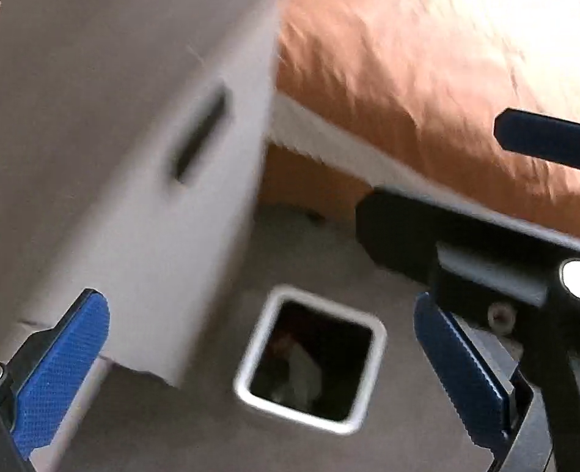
From the look of it, the orange cover @ (452,52) is 64 centimetres from the camera.
The camera is separated from the point at (335,76) by 55 centimetres.
The white square bin @ (308,364) is at a depth of 69 centimetres.
The distance from the point at (335,76) to the orange cover @ (452,52) is 30 centimetres.
From the lens, the point at (121,95) is about 13 centimetres away.
